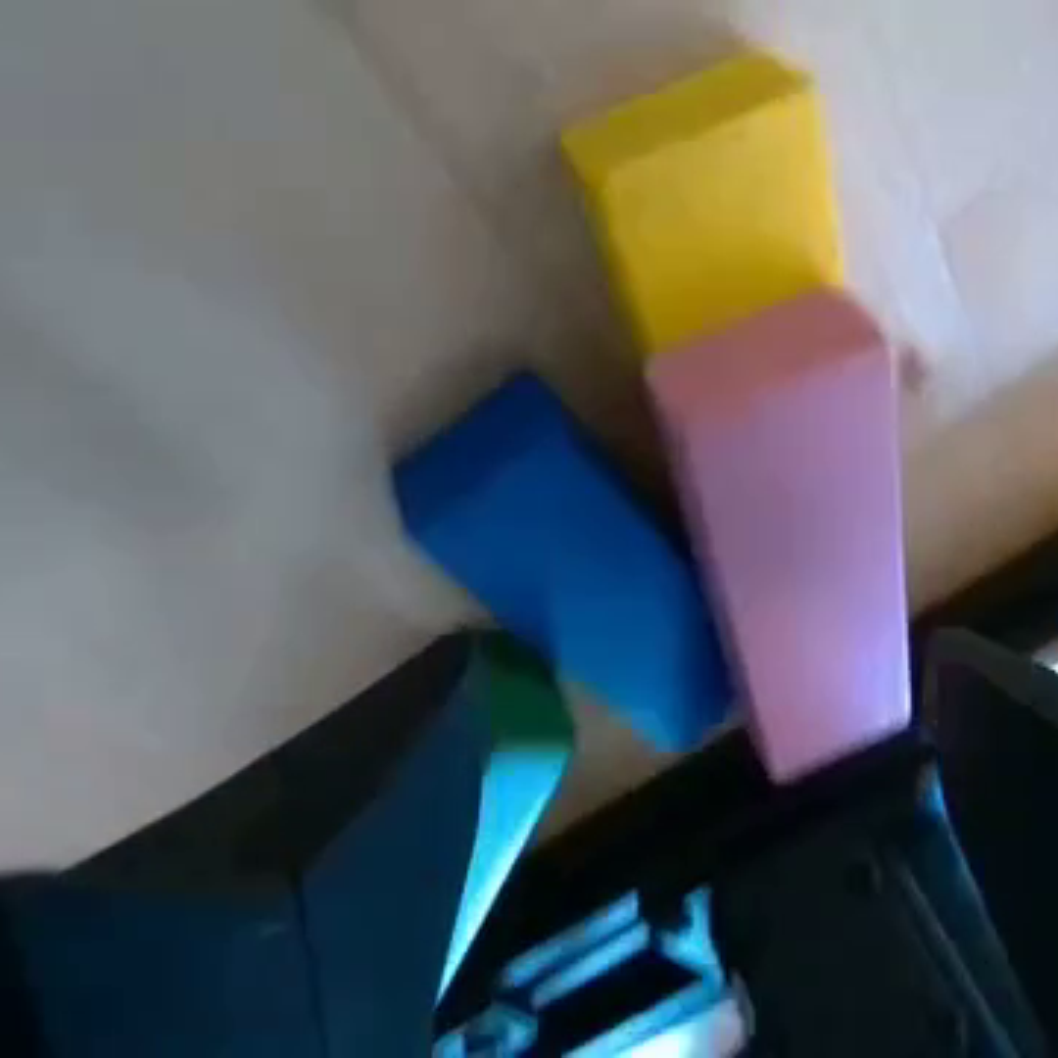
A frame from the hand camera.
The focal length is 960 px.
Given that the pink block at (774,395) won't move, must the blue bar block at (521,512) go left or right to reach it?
right

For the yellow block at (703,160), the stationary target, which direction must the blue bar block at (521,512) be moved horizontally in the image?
right

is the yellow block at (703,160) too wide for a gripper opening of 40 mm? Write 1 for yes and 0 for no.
0

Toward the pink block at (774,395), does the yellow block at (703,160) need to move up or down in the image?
down

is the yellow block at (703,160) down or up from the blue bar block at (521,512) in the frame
up

